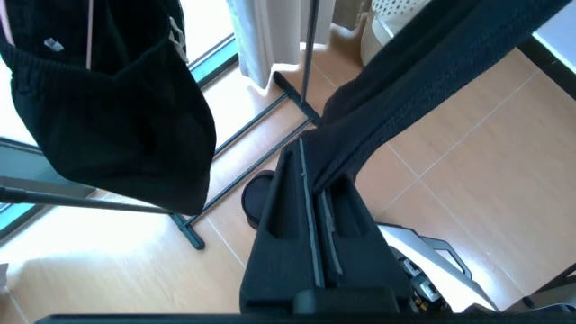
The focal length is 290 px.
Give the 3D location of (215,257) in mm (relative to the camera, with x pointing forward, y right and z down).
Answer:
(1267, -312, 417)

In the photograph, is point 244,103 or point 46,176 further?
point 244,103

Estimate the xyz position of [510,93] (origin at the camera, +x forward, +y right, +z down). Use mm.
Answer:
(1398, 1063, -325)

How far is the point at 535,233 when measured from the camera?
4.194 feet

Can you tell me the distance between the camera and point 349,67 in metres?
1.431

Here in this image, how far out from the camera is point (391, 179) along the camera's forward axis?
132.1 cm

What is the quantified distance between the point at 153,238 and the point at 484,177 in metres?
1.505

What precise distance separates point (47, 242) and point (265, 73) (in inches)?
48.90

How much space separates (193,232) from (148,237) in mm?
208

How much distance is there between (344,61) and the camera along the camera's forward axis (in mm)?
1438

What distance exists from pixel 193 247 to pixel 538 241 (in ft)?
4.913

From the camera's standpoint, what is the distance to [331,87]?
1406mm

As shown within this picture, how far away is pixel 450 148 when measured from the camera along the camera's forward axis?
1.348 metres

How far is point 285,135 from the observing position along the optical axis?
1.354 metres

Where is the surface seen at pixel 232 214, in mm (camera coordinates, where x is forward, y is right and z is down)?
(1300, -243, 236)

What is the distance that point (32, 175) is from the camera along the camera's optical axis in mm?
1004

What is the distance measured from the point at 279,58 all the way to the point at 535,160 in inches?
49.49

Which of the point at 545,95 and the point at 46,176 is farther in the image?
the point at 545,95

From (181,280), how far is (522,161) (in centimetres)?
160.9

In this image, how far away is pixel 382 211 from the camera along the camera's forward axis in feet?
4.246
